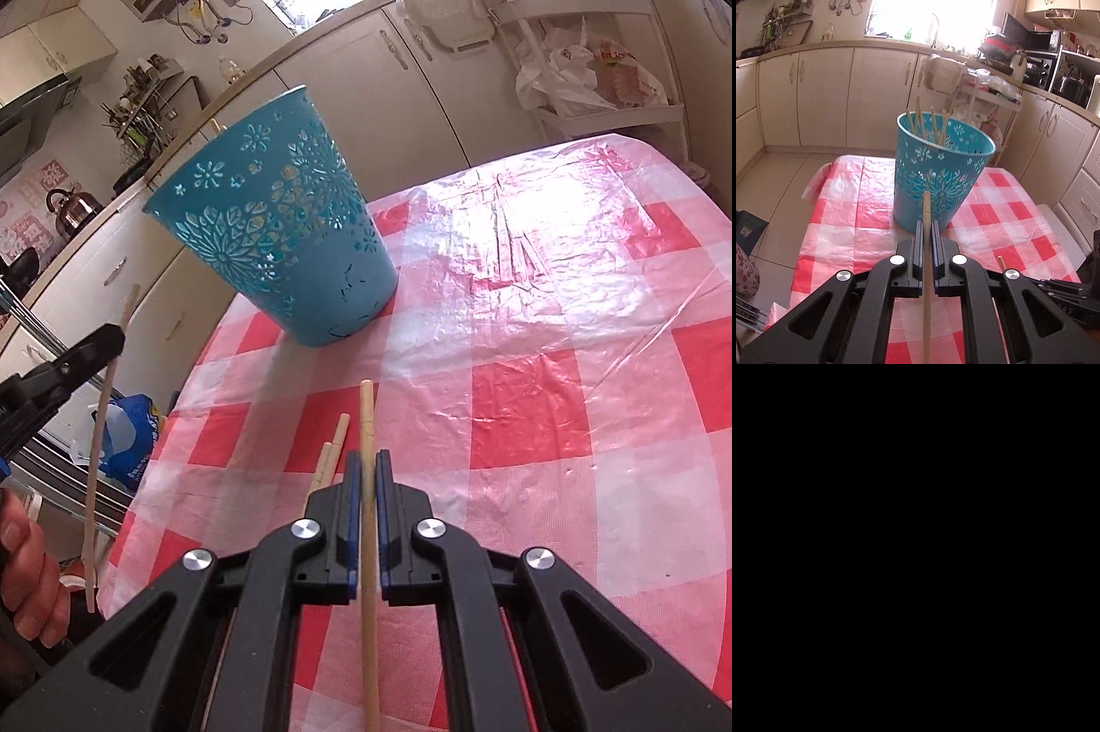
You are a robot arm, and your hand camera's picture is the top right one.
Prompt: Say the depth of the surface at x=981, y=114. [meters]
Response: 0.808 meters.

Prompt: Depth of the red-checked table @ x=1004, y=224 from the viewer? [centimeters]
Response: 31.6 centimeters.

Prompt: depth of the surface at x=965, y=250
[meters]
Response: 0.255 meters.

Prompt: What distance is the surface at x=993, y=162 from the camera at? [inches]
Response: 43.0 inches.

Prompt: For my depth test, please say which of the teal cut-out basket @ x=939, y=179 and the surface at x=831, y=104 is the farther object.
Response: The surface at x=831, y=104.

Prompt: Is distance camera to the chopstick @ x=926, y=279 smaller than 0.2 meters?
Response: Yes.

